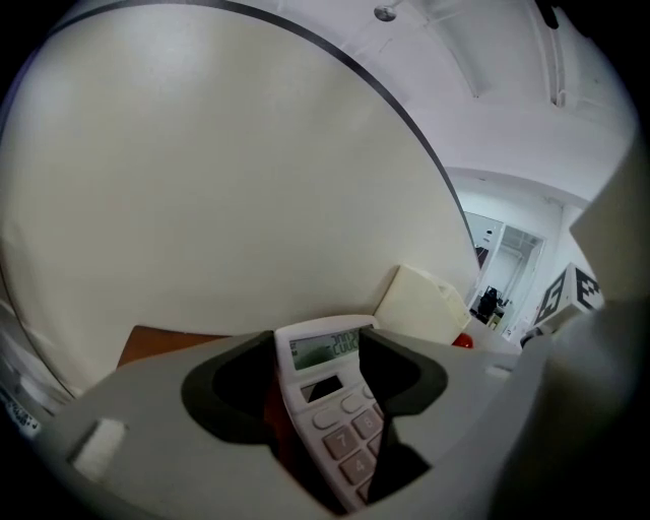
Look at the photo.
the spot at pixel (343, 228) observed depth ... 13.1 centimetres
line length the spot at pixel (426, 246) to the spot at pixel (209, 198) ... 27.2 centimetres
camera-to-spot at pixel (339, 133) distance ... 9.8 centimetres
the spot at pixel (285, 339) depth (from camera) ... 10.2 centimetres
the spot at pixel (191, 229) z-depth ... 7.8 centimetres
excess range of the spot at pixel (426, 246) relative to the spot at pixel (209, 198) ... 14.1 centimetres
